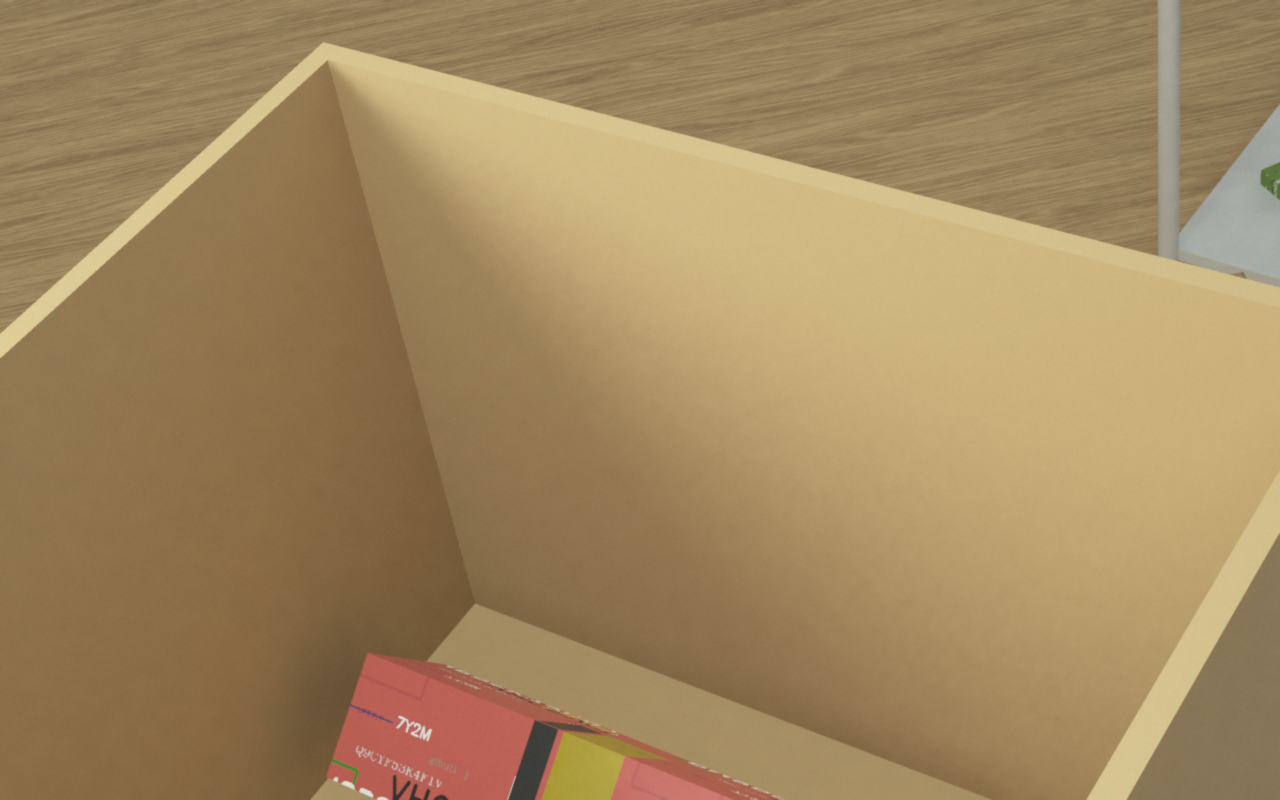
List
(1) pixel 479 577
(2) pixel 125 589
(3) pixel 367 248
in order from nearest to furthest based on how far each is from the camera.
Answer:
(2) pixel 125 589, (3) pixel 367 248, (1) pixel 479 577

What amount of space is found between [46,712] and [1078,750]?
0.920ft

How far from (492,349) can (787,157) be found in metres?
1.655

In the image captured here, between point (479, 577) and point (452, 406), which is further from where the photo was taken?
point (479, 577)

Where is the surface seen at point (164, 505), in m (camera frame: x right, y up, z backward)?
(-0.127, -0.028, -0.664)

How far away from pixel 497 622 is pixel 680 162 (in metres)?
0.236

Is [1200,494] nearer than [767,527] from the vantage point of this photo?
Yes

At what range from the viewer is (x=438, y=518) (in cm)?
78.3

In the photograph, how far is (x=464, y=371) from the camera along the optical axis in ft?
2.402

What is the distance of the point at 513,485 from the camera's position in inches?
29.83

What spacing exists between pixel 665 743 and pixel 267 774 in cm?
12.1

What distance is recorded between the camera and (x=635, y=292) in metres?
0.664

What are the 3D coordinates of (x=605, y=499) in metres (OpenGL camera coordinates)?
(-0.010, -0.030, -0.735)

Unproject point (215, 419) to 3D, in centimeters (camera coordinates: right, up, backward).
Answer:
(-11.5, -0.5, -67.3)

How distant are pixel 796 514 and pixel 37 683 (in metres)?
0.209

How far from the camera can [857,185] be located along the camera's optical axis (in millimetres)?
598

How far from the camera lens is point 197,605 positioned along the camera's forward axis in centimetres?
68.8

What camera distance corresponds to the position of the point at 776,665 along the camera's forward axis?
2.438 ft

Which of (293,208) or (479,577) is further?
(479,577)

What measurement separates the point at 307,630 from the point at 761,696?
0.140 m

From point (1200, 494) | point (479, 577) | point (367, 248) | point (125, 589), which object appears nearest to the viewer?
point (1200, 494)

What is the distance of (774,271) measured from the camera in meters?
0.628

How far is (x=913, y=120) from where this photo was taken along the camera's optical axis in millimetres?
2363
